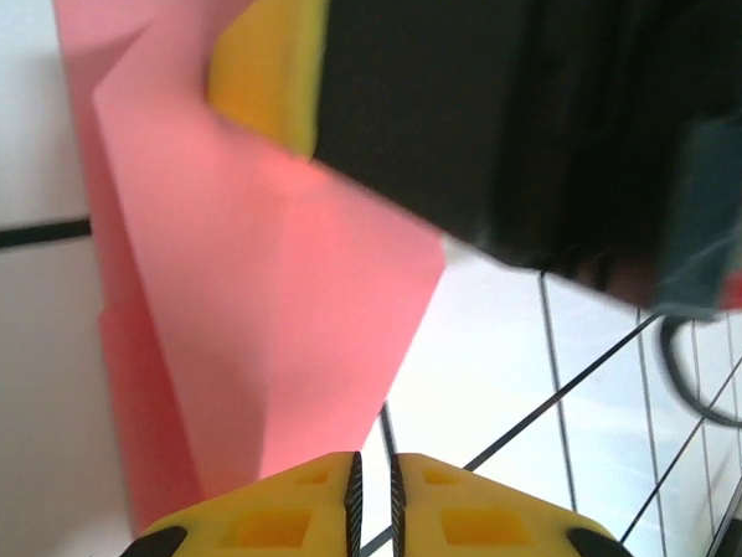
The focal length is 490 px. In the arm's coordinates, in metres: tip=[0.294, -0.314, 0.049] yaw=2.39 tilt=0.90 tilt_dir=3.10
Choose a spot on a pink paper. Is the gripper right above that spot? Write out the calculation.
Pink paper: at (277, 287)
Going straight down, the gripper lands at: (274, 444)
Offset right in the picture ~ -0.002 m
Offset up in the picture ~ 0.038 m
Picture right, in the arm's axes = (cos(yaw), sin(yaw)) = (cos(2.39), sin(2.39)) = (-0.731, 0.683)
Picture up, in the arm's axes = (-sin(yaw), cos(yaw)) = (-0.683, -0.731)
Move = offset right * picture right + offset up * picture up = -0.002 * (-0.731, 0.683) + 0.038 * (-0.683, -0.731) = (-0.024, -0.029) m
Goal = tip + move = (0.294, -0.314) + (-0.024, -0.029) = (0.270, -0.343) m
Length of the move = sqrt((-0.024)**2 + (-0.029)**2) = 0.038 m
Lined up (within 0.02 m)? 0.038 >= 0.02, so no
